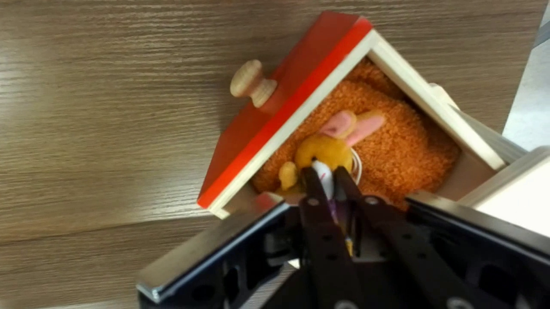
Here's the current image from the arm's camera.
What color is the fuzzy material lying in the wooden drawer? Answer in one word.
Orange
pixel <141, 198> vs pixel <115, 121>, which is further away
pixel <141, 198>
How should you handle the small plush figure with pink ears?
Grip it gently around the body and lift it straight up so it doesn't snag on the container's sides.
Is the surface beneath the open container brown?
Yes, the surface has a brown wood-grain look.
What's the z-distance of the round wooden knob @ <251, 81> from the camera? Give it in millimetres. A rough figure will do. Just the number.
191
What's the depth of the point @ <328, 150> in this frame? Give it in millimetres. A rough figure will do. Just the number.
171
